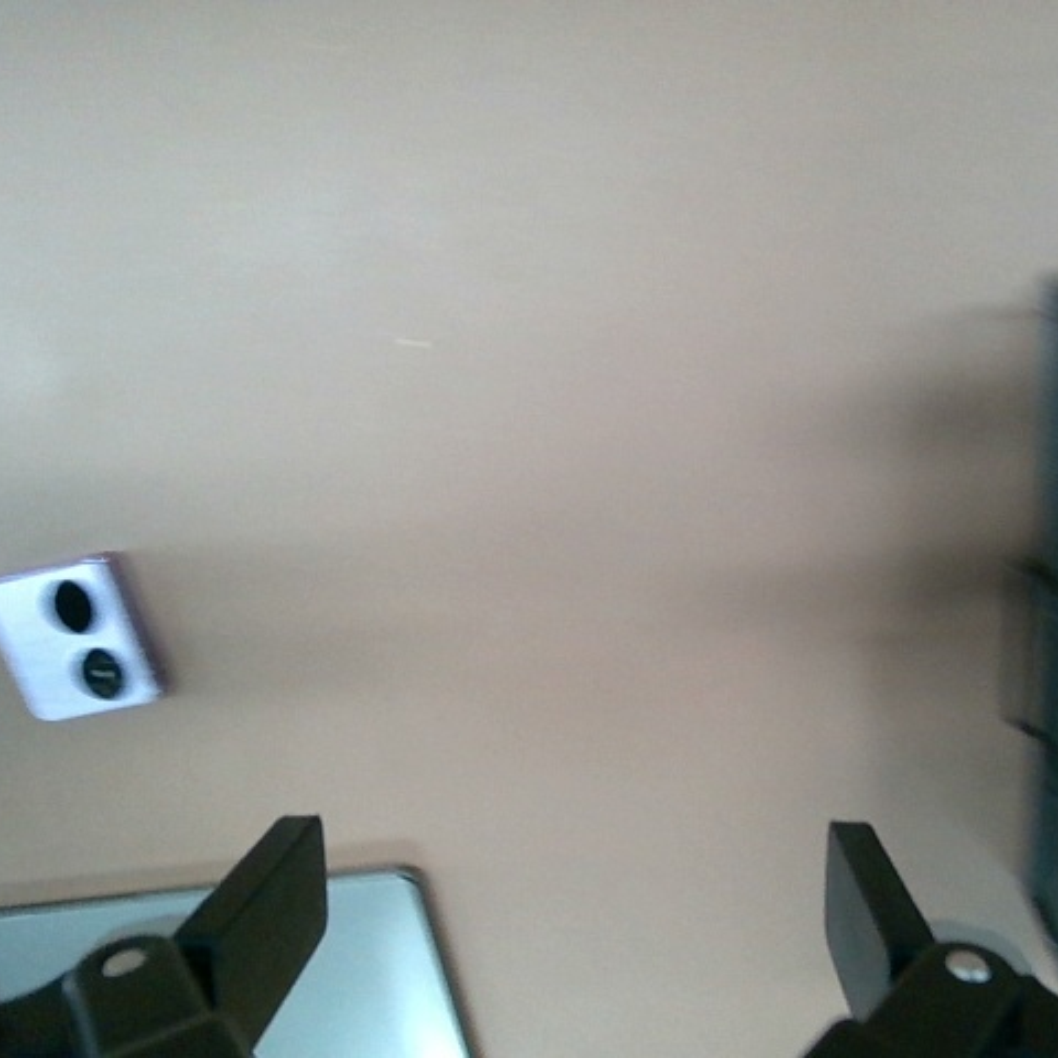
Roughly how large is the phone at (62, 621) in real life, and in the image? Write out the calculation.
Physical span ≈ 8.6 cm
Opposite edges: (41, 569), (99, 712)
Span in the image = √((99 − 41)² + (712 − 569)²) = 154 px
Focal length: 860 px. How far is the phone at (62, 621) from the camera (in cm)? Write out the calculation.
Depth = focal length × physical span / span in the image = 860 × 8.6 / 154 = 48.0 cm
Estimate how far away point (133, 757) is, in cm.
49.8
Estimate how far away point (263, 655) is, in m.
0.471
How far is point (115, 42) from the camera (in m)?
0.391
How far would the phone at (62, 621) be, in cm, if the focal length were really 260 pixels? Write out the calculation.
Depth = focal length × physical span / span in the image = 260 × 8.6 / 154 = 14.5 cm
